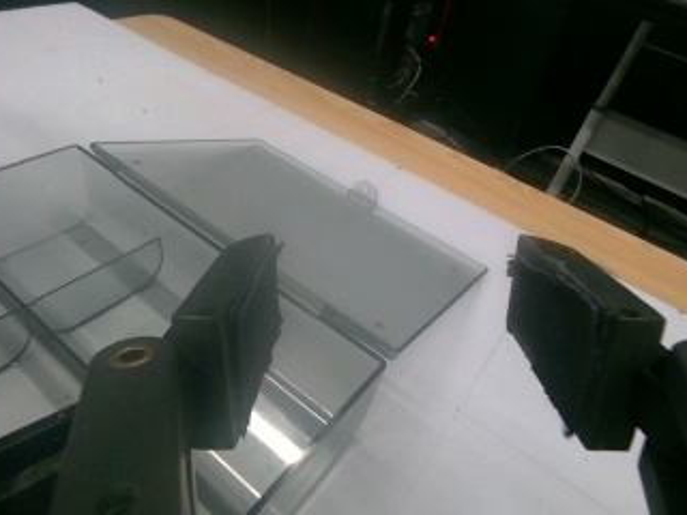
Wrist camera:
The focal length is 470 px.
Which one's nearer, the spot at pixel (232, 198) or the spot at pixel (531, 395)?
spot at pixel (531, 395)
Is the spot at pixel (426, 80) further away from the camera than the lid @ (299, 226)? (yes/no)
Yes
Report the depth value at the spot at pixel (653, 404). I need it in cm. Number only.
6.8
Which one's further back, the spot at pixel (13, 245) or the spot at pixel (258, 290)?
spot at pixel (13, 245)
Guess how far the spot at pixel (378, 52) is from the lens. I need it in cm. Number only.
160.4
